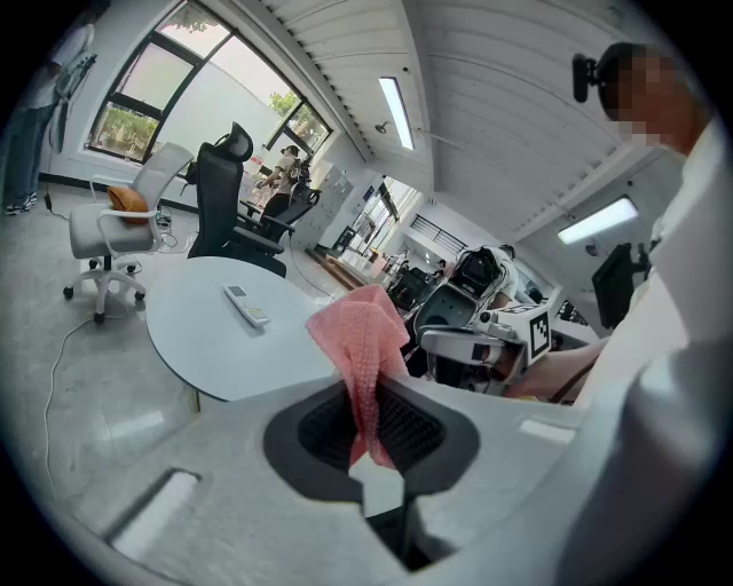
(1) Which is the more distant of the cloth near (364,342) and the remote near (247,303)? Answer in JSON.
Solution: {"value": "remote"}
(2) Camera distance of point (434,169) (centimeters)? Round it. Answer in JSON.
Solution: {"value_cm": 267}
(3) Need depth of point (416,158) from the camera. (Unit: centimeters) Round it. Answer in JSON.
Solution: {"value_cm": 291}
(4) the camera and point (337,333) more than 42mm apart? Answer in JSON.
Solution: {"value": true}
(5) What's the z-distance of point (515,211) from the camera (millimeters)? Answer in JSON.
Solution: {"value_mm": 2250}
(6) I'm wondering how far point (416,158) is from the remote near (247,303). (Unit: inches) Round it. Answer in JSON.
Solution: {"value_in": 154}
